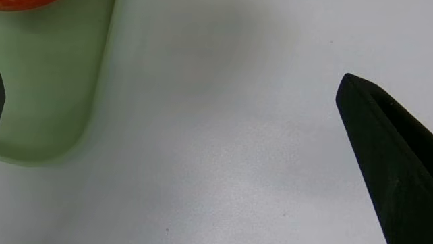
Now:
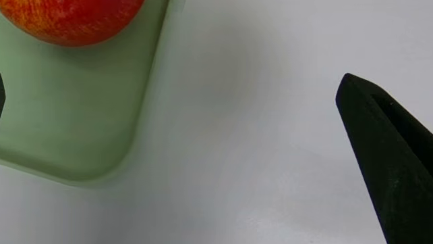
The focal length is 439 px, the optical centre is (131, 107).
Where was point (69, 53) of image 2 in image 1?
[12, 14]
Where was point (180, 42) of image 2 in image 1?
out of view
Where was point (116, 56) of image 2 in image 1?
[67, 17]
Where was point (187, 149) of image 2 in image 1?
[151, 120]
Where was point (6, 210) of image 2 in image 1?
out of view
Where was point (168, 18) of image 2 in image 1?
out of view
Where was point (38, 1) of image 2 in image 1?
out of view
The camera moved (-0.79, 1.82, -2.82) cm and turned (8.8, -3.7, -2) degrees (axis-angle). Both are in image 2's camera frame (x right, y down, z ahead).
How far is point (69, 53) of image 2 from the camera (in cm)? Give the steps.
Same point in image 1: (12, 14)
Lens distortion: small
Without the rotation = (12, 14) rotated by (-8.8, 3.7, 2) degrees = (46, 80)
Disparity in y = 80 - 53 = 27 px
Pixels from centre = 80 - 107 = -27 px
Depth = (focal length * move down - pixels from centre * move ahead) / disparity = (439 * 1.82 - (-27) * (-2.82)) / 27 = (798.98 - 76.14) / 27 = 722.84 / 27 = 26.8 cm
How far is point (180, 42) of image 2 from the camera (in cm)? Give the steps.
Same point in image 1: out of view, so can't triangulate
Depth by eye ~ 25.0 cm
